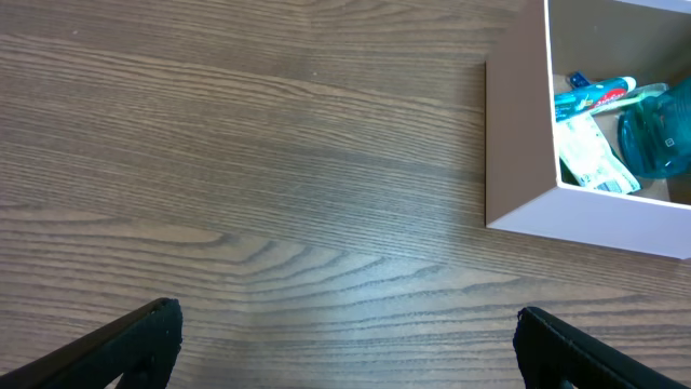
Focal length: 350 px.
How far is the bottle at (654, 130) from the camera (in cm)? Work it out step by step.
True span ≈ 7.5 cm
Opposite edges: (654, 97), (654, 177)
Span in the image = 177 − 97 = 80 px
Distance from the camera = focal length × true span ÷ span in the image = 350 × 7.5 ÷ 80 = 32.8 cm
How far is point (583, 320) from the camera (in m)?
0.29
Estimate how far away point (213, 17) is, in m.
0.36
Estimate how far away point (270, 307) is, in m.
0.27
